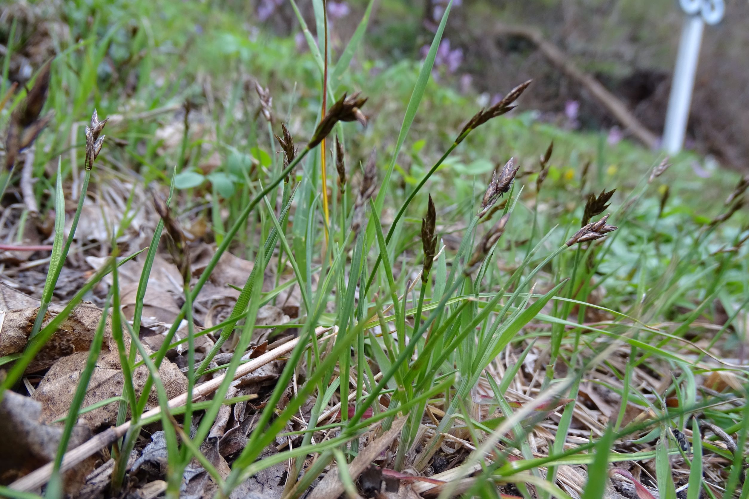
Operator: Is the separation between the brown flower spike seen at column 174, row 239 and the camera under 20 cm? Return a boolean.
Robot: True
Operator: What distance is the dry brown leaf seen at column 100, row 385 from the camera at (centimeters)?
Robot: 15.1 cm.
Operator: Work out how far the brown flower spike seen at column 174, row 239 is from the dry brown leaf seen at column 100, row 385. Measure in centimeters.
Robot: 7.1 cm.
Operator: Please tell me the depth of the point at column 22, row 321 as seen from the camera. Measure in centimeters.
Robot: 15.1 cm.
Operator: Measure the straight-line distance from the point at column 60, row 402 to the point at column 18, row 337. Measure in centimeters.
Robot: 2.4 cm.
Operator: What is the distance between the camera and the point at column 60, row 402 (centimeters)?
Robot: 14.4 cm.
